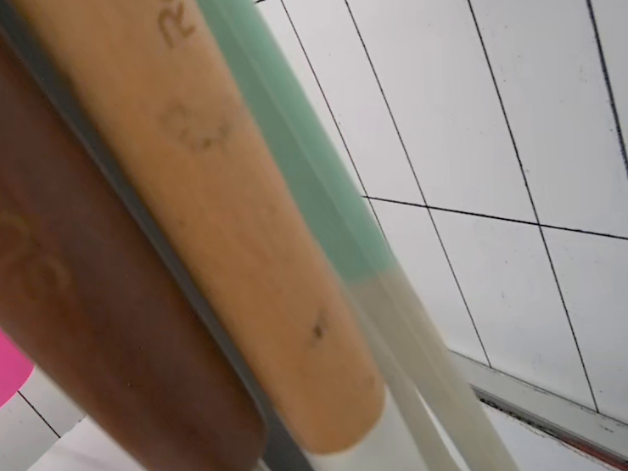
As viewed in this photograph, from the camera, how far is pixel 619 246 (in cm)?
33.0

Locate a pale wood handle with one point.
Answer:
[149, 75]

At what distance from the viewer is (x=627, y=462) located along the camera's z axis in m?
0.399

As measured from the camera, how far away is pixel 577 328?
389mm

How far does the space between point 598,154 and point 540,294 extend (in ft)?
0.376

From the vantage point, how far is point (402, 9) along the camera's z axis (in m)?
0.323

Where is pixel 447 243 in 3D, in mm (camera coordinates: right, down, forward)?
(86, 5, 428)

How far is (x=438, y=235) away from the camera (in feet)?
1.405

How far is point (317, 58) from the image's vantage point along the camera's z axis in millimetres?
398

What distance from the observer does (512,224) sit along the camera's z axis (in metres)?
0.373

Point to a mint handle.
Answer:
(238, 33)

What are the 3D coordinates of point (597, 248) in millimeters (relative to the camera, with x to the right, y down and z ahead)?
(141, 6, 339)

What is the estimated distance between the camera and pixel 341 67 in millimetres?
387
